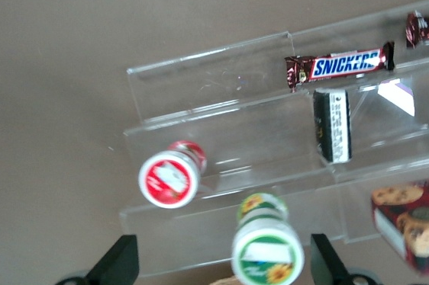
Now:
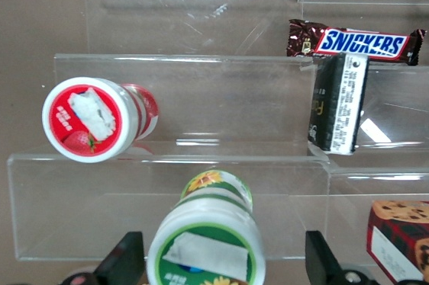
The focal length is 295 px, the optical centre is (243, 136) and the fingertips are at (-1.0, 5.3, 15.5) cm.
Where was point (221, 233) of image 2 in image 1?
[271, 239]
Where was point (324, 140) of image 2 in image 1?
[327, 155]
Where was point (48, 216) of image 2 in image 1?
[153, 244]
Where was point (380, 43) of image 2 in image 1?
[360, 60]
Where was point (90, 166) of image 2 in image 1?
[176, 208]
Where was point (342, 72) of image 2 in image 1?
[329, 106]
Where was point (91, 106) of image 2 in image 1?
[169, 172]
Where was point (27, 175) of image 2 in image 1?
[135, 221]
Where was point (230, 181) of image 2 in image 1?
[268, 200]
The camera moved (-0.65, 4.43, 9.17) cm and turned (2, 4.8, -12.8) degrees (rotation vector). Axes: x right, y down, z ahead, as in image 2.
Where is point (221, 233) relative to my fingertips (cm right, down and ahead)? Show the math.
Same point in image 1: (271, 239)
Lens distortion: small, but the shift is too small to rely on once the turn is undone
Estimated depth ≈ 12.9 cm
Right of the camera = (x - centre x) · depth / focal length = (221 - 243) · 12.9 / 295 = -1.0 cm
Down from the camera = (y - centre y) · depth / focal length = (233 - 136) · 12.9 / 295 = 4.2 cm
From the fingertips = (right, down, depth) - fingertips = (-1.0, 4.2, 12.9) - (-1.0, 5.3, 15.5) = (0.0, -1.1, -2.6) cm
If I closed now, would that point be between the fingertips? maybe
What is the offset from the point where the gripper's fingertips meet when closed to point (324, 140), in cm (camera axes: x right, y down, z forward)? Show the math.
Same point in image 1: (327, 155)
Lens distortion: small
Corrected for the turn = (327, 155) rotated by (-2, -4.8, 12.8) degrees = (294, 180)
Disparity in y = 180 - 140 = 40 px
Pixels from centre = 180 - 136 = 44 px
Depth = (focal length · move down - pixels from centre · move ahead) / disparity = (295 · 4.43 - 44 · 9.17) / 40 = (1306.85 - 403.48) / 40 = 903.37 / 40 = 22.6 cm
Right of the camera = (x - centre x) · depth / focal length = (324 - 243) · 22.6 / 295 = 6.2 cm
Down from the camera = (y - centre y) · depth / focal length = (140 - 136) · 22.6 / 295 = 0.3 cm
From the fingertips = (right, down, depth) - fingertips = (6.2, 0.3, 22.6) - (-1.0, 5.3, 15.5) = (7.2, -5.0, 7.1) cm
If I closed now, would that point be between the fingertips? no
